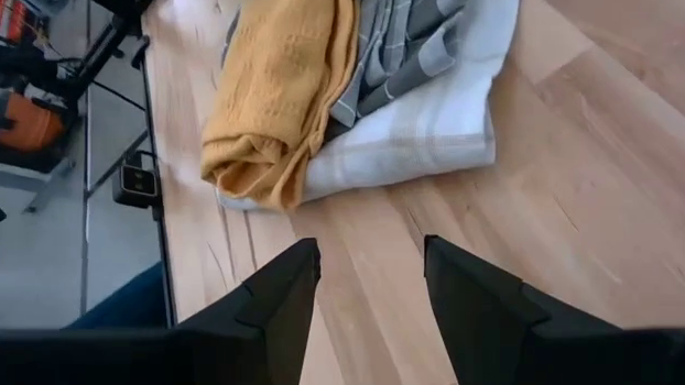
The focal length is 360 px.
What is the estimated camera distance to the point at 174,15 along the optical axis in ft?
1.908

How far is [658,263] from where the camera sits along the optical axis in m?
0.185

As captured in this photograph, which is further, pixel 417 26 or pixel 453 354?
pixel 417 26

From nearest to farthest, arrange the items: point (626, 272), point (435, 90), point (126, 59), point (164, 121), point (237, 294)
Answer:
point (237, 294)
point (626, 272)
point (435, 90)
point (164, 121)
point (126, 59)

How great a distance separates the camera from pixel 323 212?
31.5 cm

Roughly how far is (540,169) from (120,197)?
456mm

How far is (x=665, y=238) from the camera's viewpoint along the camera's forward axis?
7.31 inches

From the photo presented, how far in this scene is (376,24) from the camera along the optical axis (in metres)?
0.281

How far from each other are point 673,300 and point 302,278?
0.205 meters

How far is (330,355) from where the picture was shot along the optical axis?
0.278 metres

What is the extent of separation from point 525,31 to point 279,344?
0.907ft

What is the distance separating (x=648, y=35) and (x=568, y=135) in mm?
71

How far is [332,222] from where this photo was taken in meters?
0.307

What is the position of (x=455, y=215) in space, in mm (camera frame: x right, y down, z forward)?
(79, 16, 250)

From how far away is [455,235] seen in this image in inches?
9.71

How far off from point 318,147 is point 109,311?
0.421 metres

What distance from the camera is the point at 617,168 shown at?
20.4 cm

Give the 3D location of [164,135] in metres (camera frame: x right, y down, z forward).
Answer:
(-0.254, -0.081, 0.509)

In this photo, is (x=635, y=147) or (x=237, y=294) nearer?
(x=237, y=294)

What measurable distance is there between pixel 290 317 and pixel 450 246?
1.78 inches

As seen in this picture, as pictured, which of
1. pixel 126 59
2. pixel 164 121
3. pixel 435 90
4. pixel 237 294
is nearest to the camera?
pixel 237 294

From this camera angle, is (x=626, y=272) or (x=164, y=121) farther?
(x=164, y=121)

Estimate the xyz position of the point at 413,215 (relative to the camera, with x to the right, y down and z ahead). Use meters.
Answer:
(0.053, 0.017, 0.267)
